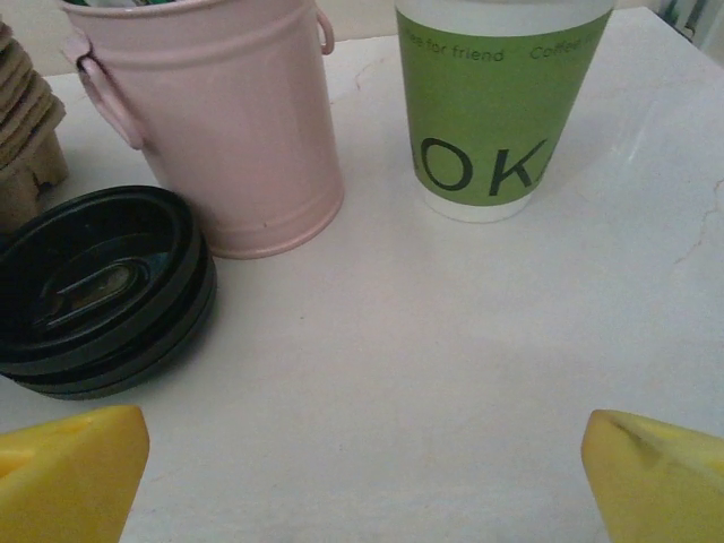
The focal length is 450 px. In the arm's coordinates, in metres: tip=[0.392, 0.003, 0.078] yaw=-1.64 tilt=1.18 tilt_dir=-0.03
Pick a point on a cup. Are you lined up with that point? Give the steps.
Cup: pixel (498, 125)
Going straight down, the gripper lands at: (381, 507)
Error right in the image: about 0.052 m
Error up in the image: about 0.121 m
Image right, in the arm's axes = (cos(yaw), sin(yaw)) = (cos(-1.64), sin(-1.64)) = (-0.069, -0.998)
Image up, in the arm's axes = (-sin(yaw), cos(yaw)) = (0.998, -0.069)
Move = error right * image right + error up * image up = 0.052 * (-0.069, -0.998) + 0.121 * (0.998, -0.069) = (0.117, -0.060) m
Goal = tip + move = (0.392, 0.003) + (0.117, -0.060) = (0.509, -0.057) m
Distance to move = sqrt(0.117^2 + (-0.060)^2) = 0.131 m
Lined up (within 0.02 m)? 0.131 >= 0.02, so no
